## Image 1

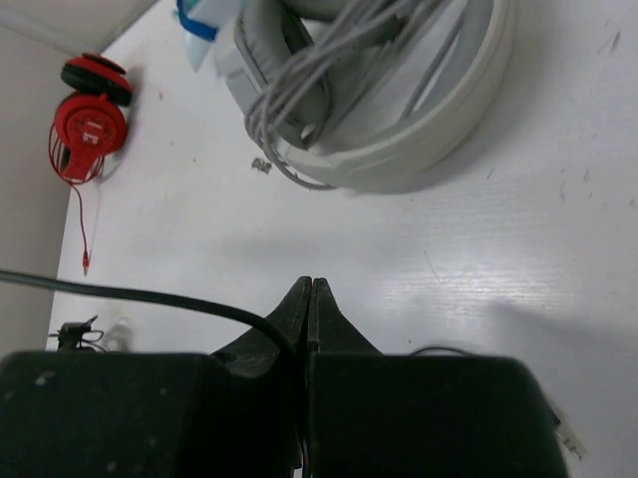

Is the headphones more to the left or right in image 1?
left
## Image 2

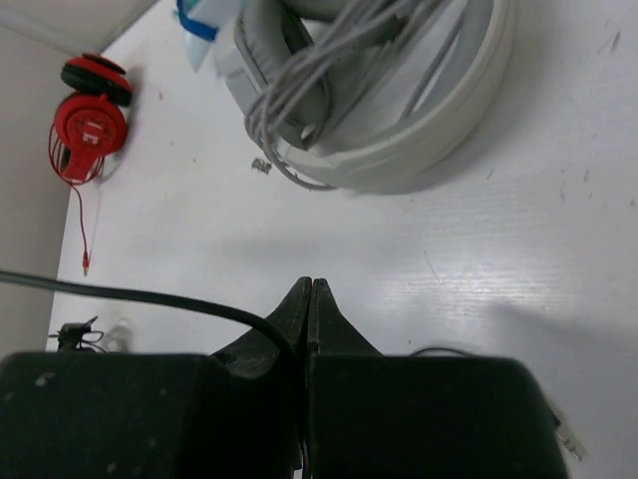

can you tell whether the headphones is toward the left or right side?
left
